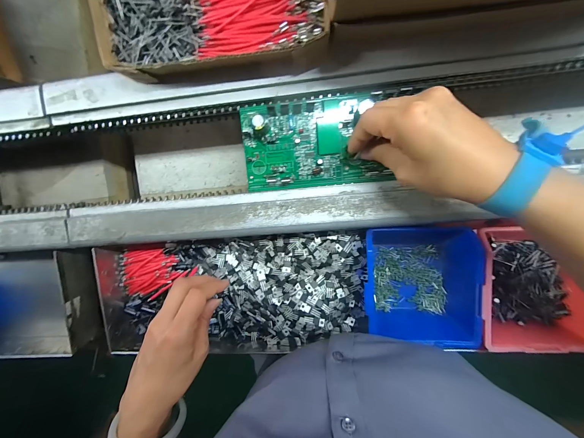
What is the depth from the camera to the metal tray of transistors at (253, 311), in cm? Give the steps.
Edge pixels: (100, 306), (363, 289)
Actual size parallel to the image plane ≈ 36.2 cm
Size in the image = √((363 − 100)² + (306 − 289)²) = 264 px
Focal length ≈ 250 px
Distance = focal length × actual size / size in the image = 250 × 36.2 / 264 = 34.3 cm
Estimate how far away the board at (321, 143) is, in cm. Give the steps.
Edge pixels: (240, 109), (401, 94)
Actual size parallel to the image plane ≈ 17.6 cm
Size in the image = √((401 − 240)² + (109 − 94)²) = 162 px
Distance = focal length × actual size / size in the image = 250 × 17.6 / 162 = 27.2 cm
